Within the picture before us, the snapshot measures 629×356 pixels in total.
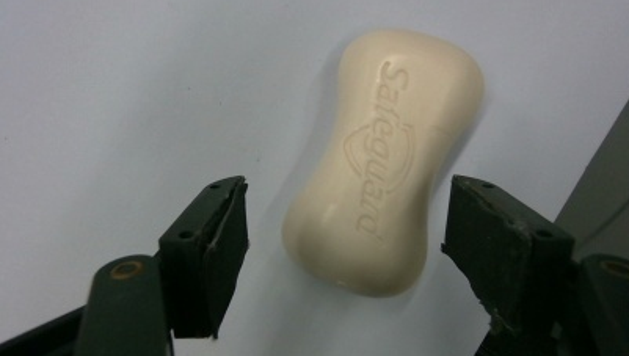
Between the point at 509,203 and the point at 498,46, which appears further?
the point at 498,46

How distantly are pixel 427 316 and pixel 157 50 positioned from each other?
18.3 cm

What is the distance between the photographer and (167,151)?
173 mm

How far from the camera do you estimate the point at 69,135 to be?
18.3cm

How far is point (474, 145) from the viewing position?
0.480 ft

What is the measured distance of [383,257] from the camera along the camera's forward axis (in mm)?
115

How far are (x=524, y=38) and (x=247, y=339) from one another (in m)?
0.185

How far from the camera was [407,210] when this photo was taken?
11.7cm

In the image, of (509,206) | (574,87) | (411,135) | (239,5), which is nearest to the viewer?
(509,206)

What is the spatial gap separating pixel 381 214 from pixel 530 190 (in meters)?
0.074

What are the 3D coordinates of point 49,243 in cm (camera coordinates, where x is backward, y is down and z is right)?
(-18.2, 3.5, -14.1)

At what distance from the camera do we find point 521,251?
2.70 inches

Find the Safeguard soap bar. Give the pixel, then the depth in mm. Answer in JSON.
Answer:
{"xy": [383, 160], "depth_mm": 118}

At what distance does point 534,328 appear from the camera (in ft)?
0.229

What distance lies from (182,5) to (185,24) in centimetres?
1.0

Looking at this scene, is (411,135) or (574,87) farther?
(574,87)

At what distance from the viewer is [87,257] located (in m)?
0.178

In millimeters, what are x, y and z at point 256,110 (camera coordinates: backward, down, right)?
(-166, -33, -28)
